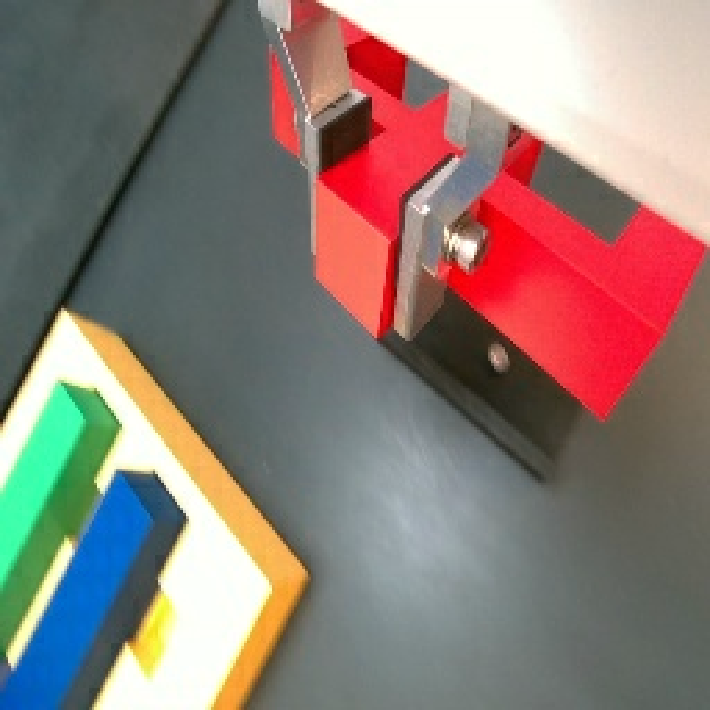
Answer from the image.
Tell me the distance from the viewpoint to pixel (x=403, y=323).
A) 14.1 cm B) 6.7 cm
A
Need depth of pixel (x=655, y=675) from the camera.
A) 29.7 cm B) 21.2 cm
B
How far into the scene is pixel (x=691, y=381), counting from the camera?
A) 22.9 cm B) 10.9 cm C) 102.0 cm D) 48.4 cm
A
